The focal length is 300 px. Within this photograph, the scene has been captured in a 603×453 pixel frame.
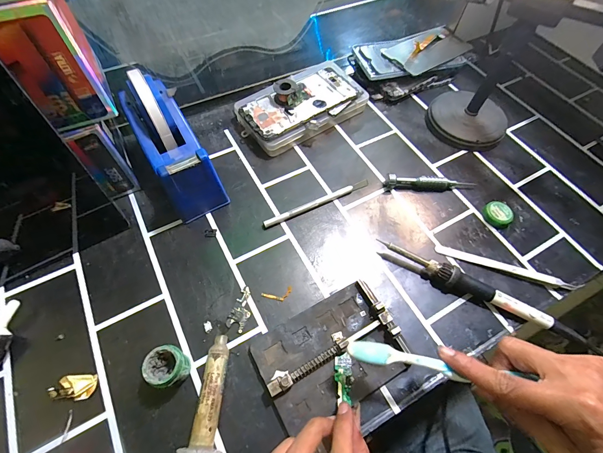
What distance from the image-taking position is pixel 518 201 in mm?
373

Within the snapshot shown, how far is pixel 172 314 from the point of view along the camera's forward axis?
0.293 m

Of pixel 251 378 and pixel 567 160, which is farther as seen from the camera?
pixel 567 160

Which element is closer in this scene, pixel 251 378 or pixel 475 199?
pixel 251 378

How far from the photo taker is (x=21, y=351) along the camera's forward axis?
0.272 metres

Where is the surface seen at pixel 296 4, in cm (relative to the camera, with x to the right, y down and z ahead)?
(-0.7, -28.3, 38.6)

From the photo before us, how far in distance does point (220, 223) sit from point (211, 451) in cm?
21.0

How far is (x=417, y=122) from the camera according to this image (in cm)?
43.5

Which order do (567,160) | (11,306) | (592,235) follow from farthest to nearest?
1. (567,160)
2. (592,235)
3. (11,306)

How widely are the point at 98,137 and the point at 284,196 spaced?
199 mm

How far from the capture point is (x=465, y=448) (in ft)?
1.424

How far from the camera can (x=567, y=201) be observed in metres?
0.376

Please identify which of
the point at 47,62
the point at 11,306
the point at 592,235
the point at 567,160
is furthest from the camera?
the point at 567,160

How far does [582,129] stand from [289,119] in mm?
420

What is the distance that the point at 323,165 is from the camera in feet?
1.287

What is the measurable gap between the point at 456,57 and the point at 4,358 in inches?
25.78

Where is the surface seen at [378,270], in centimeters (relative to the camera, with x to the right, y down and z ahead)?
(8.2, 4.7, 32.2)

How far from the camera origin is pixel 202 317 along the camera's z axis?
0.292 meters

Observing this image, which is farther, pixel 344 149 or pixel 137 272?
pixel 344 149

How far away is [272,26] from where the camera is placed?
392mm

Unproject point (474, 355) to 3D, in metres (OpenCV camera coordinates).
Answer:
(0.163, 0.121, 0.284)

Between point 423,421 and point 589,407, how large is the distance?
0.340 metres

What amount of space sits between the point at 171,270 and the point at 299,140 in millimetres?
228
